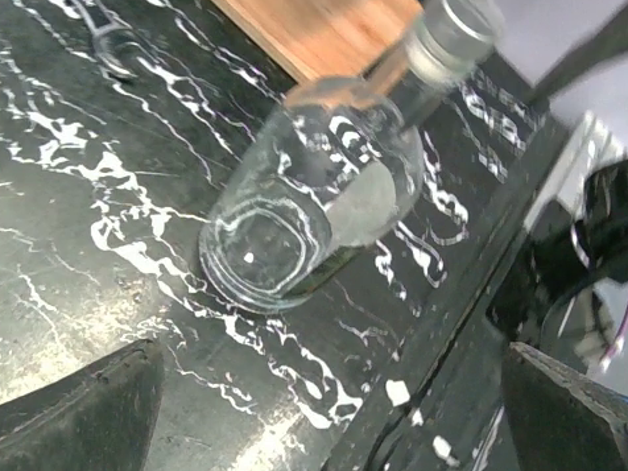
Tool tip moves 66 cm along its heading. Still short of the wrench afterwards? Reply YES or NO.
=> NO
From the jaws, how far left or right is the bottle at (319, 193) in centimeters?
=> 0.8 left
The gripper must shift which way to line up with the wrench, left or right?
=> left
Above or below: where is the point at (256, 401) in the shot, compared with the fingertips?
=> below
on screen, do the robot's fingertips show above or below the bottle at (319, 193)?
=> below
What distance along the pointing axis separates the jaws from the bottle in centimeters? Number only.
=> 13.7
